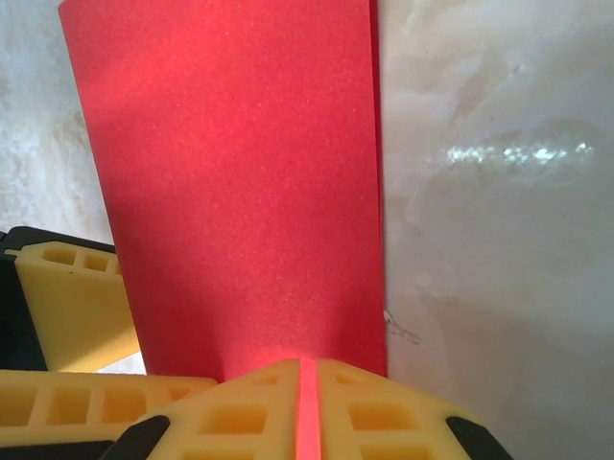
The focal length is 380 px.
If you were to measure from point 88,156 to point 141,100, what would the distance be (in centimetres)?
9.9

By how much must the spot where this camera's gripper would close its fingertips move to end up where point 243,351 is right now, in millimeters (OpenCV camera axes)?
(-20, 0, 19)

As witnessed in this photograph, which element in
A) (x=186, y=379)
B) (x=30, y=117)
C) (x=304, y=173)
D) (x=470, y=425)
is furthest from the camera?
(x=30, y=117)

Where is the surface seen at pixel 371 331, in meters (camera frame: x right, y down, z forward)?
(0.016, 0.023, 0.091)

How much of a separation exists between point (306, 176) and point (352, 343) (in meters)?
0.04

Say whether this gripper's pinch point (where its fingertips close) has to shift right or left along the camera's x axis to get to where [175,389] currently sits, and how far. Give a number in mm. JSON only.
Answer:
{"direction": "left", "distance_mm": 37}

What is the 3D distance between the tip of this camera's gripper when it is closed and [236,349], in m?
0.03

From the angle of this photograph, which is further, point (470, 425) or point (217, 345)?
point (217, 345)

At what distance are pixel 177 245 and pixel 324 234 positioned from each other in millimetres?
49

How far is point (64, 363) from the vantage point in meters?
0.13

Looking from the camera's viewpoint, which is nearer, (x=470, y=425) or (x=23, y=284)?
(x=470, y=425)

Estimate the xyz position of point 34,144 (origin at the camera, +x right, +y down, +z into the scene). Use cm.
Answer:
(-17.2, -5.6, 23.4)

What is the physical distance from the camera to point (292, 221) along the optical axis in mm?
93

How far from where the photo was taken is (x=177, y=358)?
0.13m

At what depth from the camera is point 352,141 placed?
0.08m

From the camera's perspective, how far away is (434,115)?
2.85 inches

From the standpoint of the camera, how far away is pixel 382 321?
89 millimetres

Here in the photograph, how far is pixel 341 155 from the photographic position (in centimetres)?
8.3

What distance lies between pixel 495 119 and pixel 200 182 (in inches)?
2.86

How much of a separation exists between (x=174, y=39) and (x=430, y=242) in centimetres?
8.0

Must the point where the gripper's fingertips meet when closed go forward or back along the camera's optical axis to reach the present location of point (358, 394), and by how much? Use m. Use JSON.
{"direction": "back", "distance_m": 0.022}

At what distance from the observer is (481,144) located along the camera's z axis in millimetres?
68

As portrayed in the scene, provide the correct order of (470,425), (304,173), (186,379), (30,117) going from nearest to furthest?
(470,425)
(304,173)
(186,379)
(30,117)

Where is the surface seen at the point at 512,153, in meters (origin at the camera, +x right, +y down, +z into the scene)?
(0.036, -0.014, 0.065)

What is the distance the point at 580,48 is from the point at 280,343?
0.09 m

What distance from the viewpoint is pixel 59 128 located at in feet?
0.66

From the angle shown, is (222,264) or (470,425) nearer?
(470,425)
